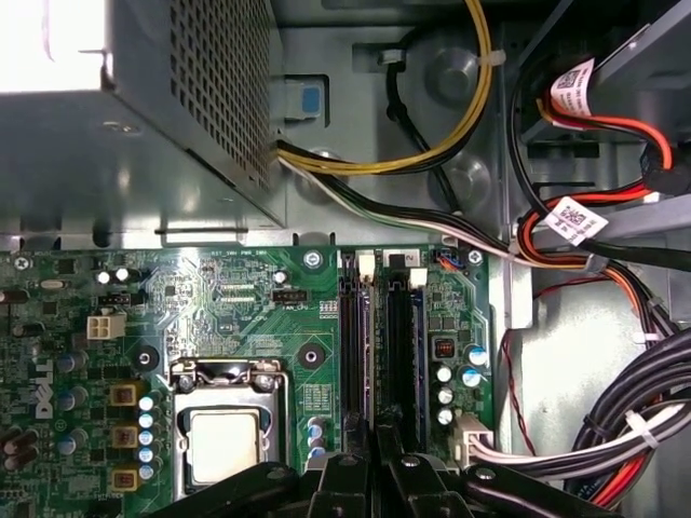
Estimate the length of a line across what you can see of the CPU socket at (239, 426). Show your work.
Actual span ≈ 4.8 cm
Opposite edges: (173, 429), (285, 425)
Span in the image = √((285 − 173)² + (429 − 425)²) = 112 px
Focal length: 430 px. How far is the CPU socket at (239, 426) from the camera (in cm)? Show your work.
Depth = focal length × actual span / span in the image = 430 × 4.8 / 112 = 18.4 cm
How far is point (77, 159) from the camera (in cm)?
8.2
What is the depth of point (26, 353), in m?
0.19
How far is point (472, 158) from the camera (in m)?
0.20
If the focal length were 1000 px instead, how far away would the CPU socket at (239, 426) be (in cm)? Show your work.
Depth = focal length × actual span / span in the image = 1000 × 4.8 / 112 = 42.9 cm
